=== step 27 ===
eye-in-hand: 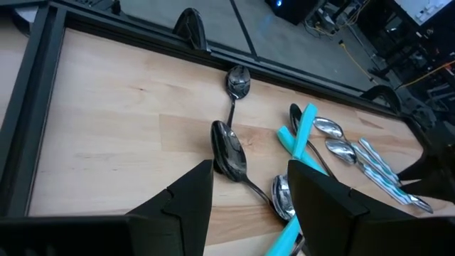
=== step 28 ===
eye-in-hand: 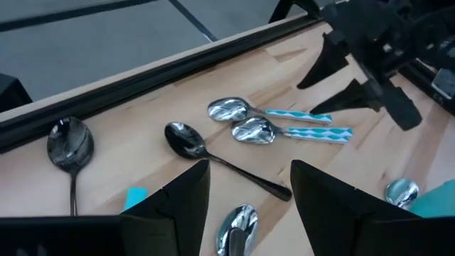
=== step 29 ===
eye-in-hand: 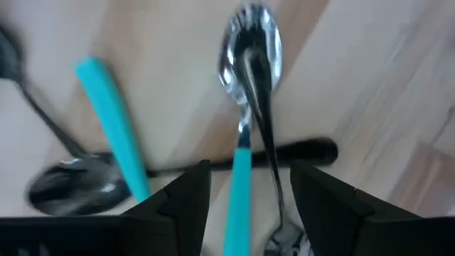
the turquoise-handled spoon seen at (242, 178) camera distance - 5.8 inches
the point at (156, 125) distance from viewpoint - 6.5 inches
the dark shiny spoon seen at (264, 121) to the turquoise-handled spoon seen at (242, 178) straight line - 1.5 inches
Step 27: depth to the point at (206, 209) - 3.5 inches
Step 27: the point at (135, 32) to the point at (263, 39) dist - 95.8 inches
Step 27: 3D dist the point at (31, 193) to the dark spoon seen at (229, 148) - 6.1 inches
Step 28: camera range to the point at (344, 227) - 2.6 inches
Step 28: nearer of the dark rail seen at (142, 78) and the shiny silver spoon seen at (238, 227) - The shiny silver spoon
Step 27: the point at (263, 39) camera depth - 97.7 inches
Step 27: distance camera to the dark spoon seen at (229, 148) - 9.1 inches
